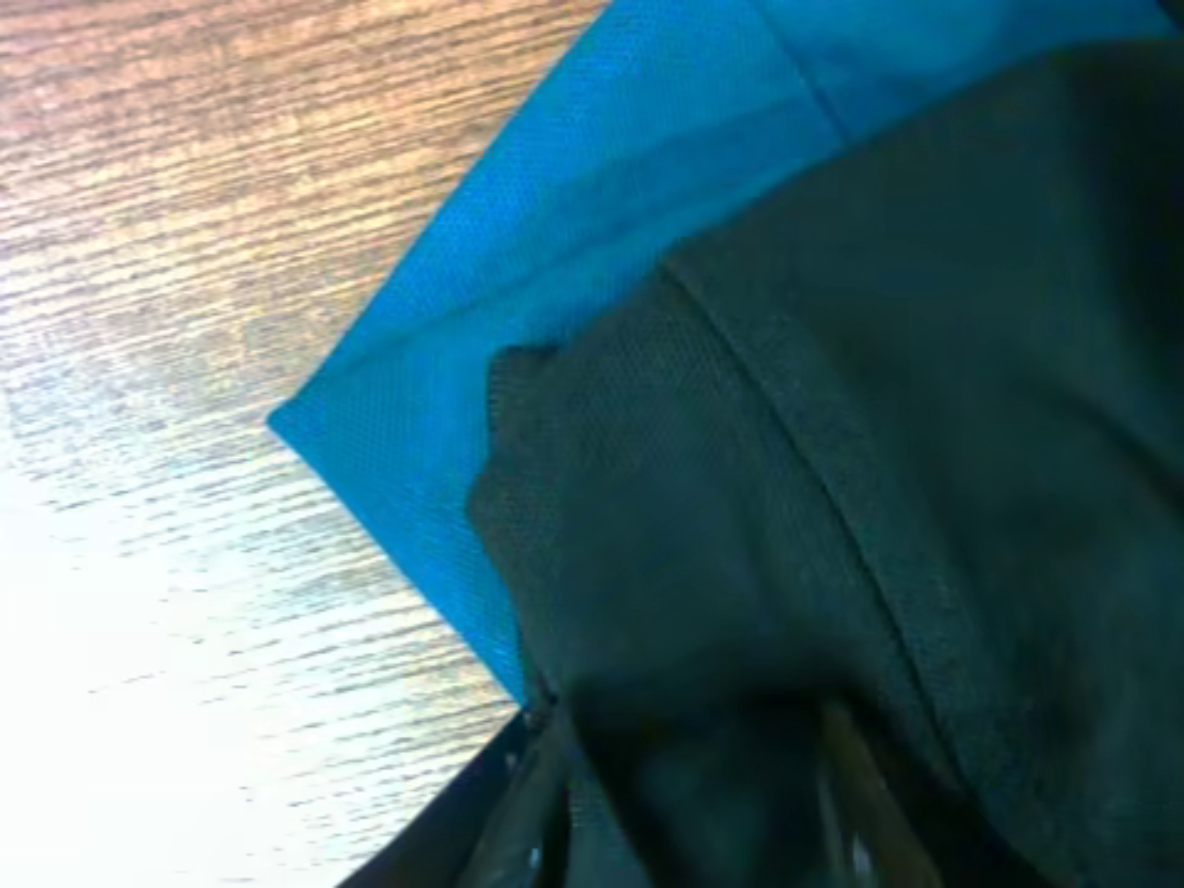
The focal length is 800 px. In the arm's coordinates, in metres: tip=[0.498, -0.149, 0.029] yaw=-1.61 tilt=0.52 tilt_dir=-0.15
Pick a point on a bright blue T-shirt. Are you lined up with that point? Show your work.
Bright blue T-shirt: pixel (575, 275)
Going straight down, the gripper lands at: (706, 713)
Gap right in the image: about -0.020 m
Gap up in the image: about 0.063 m
Image right, in the arm's axes = (cos(yaw), sin(yaw)) = (cos(-1.61), sin(-1.61)) = (-0.039, -0.999)
Image up, in the arm's axes = (-sin(yaw), cos(yaw)) = (0.999, -0.039)
Move = gap right * image right + gap up * image up = -0.020 * (-0.039, -0.999) + 0.063 * (0.999, -0.039) = (0.064, 0.018) m
Goal = tip + move = (0.498, -0.149) + (0.064, 0.018) = (0.562, -0.131) m
Distance to move = sqrt(0.064^2 + 0.018^2) = 0.066 m
Lined up (within 0.02 m)? 0.066 >= 0.02, so no
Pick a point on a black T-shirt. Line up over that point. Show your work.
Black T-shirt: pixel (1042, 445)
Going straight down, the gripper lands at: (706, 713)
Gap right in the image: about 0.048 m
Gap up in the image: about 0.037 m
Image right, in the arm's axes = (cos(yaw), sin(yaw)) = (cos(-1.61), sin(-1.61)) = (-0.039, -0.999)
Image up, in the arm's axes = (-sin(yaw), cos(yaw)) = (0.999, -0.039)
Move = gap right * image right + gap up * image up = 0.048 * (-0.039, -0.999) + 0.037 * (0.999, -0.039) = (0.035, -0.049) m
Goal = tip + move = (0.498, -0.149) + (0.035, -0.049) = (0.533, -0.198) m
Distance to move = sqrt(0.035^2 + (-0.049)^2) = 0.060 m
Lined up already (within 0.02 m)? 0.060 >= 0.02, so no
